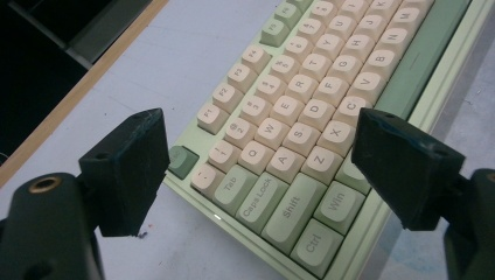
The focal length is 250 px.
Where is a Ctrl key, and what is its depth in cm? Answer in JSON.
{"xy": [319, 243], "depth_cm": 12.0}
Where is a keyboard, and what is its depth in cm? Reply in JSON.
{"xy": [341, 55], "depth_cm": 17.0}
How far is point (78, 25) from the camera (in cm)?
133.7
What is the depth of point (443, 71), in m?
0.145
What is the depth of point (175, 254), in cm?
17.8
